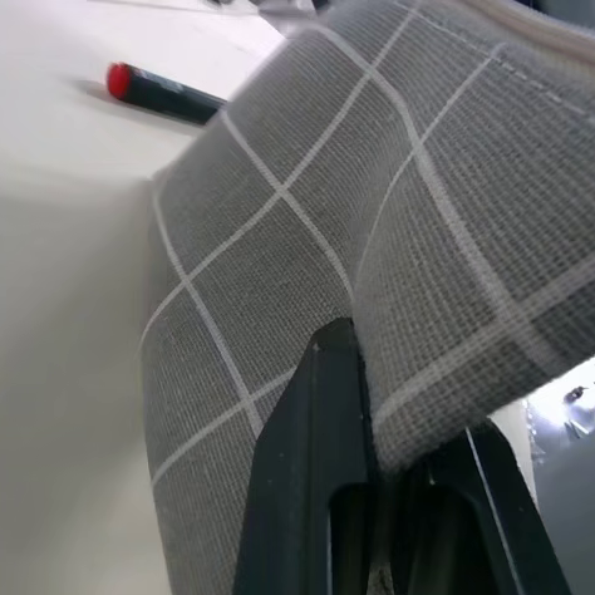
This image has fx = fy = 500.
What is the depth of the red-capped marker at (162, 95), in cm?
29.7
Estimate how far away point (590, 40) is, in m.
0.07
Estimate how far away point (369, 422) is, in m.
0.06
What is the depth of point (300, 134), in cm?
12.7
